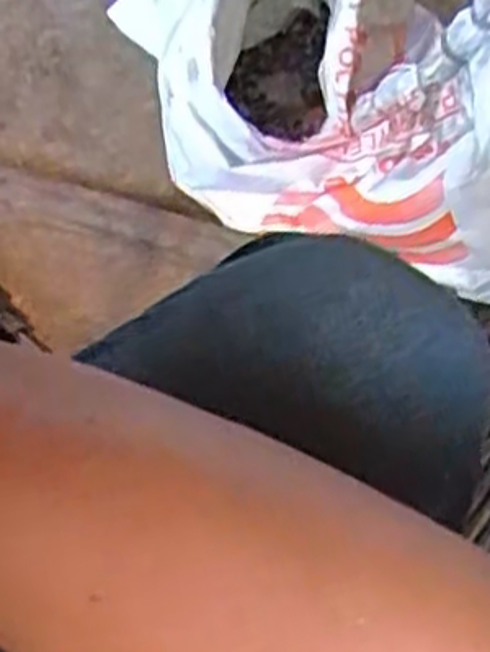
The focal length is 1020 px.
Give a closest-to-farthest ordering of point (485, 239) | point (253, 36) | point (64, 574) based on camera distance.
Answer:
point (64, 574)
point (485, 239)
point (253, 36)

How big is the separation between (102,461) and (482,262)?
53.0 centimetres

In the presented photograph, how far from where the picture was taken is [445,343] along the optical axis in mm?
325

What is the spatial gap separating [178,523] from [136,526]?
1.0 centimetres

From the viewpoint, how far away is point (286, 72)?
0.89 m

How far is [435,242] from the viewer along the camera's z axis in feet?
2.37

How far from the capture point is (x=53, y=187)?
86.7 centimetres

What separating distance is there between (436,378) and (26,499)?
135 millimetres

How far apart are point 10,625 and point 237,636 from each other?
0.06m

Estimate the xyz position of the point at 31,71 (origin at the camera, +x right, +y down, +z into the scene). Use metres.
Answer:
(-0.191, -0.228, 0.967)

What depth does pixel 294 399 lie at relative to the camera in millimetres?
301

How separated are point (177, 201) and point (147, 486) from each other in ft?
2.04

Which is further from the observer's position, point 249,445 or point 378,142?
point 378,142

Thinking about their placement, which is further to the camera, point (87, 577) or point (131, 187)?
point (131, 187)

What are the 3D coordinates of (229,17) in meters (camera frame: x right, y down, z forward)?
(-0.009, -0.212, 0.734)

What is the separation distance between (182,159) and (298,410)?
551 mm

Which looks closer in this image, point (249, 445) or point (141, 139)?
point (249, 445)

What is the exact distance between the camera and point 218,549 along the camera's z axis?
0.24 meters

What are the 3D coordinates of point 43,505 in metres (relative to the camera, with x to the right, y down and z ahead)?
(-0.047, 0.043, 0.242)

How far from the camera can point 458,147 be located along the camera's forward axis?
0.67m

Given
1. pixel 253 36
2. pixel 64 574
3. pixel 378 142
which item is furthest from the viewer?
pixel 253 36

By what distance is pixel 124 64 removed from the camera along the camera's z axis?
0.93 metres

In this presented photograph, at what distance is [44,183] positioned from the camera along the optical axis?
2.874ft
